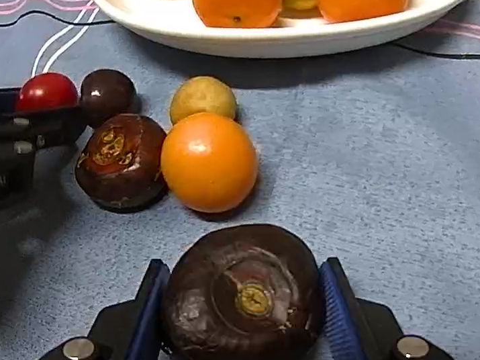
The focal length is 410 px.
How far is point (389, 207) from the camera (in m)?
0.145
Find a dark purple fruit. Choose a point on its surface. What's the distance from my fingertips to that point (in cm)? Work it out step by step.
Where the fingertips would meet: at (250, 279), depth ≈ 12.9 cm
Dark purple fruit: at (109, 95), depth ≈ 18.1 cm
Forward = object depth − fingertip depth = 18.1 − 12.9 = 5.2 cm
Right of the fingertips ≈ -6.4 cm
Down from the fingertips ≈ -6.9 cm
Distance = √(forward² + right² + down²) = √(5.2² + (-6.4)² + (-6.9)²) = 10.8 cm
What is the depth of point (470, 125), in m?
0.160
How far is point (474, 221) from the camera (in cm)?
13.5
